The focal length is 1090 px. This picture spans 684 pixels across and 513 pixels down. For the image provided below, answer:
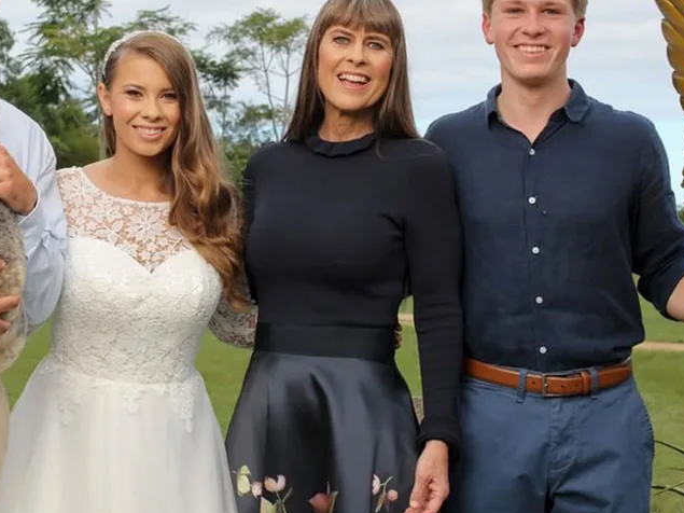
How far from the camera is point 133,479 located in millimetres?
3422

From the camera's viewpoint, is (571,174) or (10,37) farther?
(10,37)

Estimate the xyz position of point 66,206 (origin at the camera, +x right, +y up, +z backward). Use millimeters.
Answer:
(-915, 166, -3589)

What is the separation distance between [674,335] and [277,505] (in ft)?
50.9

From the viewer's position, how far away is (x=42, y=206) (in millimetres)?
3439

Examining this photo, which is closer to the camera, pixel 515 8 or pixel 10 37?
pixel 515 8

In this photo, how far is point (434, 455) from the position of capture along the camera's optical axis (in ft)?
10.2

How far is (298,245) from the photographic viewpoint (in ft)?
10.8

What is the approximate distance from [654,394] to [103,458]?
978 centimetres

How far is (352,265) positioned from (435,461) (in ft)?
2.03

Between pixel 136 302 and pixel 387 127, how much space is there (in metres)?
0.96

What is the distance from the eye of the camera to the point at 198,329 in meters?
3.62

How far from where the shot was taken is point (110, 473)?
3.42 metres

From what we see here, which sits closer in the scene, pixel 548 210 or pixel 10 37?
pixel 548 210

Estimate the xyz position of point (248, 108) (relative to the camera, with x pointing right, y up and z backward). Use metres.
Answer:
(-3.38, 5.34, -39.17)

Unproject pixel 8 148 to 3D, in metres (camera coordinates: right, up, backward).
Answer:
(-1.05, 0.34, -3.39)

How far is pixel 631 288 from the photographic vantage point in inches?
131

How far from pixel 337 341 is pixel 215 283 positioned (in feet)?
1.68

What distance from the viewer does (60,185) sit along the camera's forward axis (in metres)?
3.66

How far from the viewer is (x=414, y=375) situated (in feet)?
43.5

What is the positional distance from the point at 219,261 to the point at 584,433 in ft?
4.08
